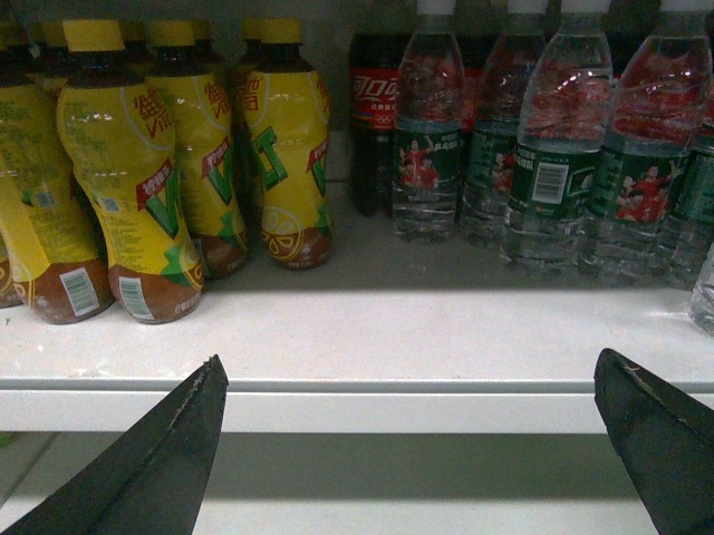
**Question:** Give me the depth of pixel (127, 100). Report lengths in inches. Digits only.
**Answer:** 10.5

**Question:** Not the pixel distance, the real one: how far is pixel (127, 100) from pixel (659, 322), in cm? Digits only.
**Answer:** 40.9

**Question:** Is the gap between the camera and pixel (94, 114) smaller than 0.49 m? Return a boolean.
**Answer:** True

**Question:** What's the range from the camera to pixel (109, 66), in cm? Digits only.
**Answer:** 26.6

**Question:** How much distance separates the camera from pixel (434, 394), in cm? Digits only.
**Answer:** 29.2

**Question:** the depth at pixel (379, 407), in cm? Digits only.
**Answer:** 29.1

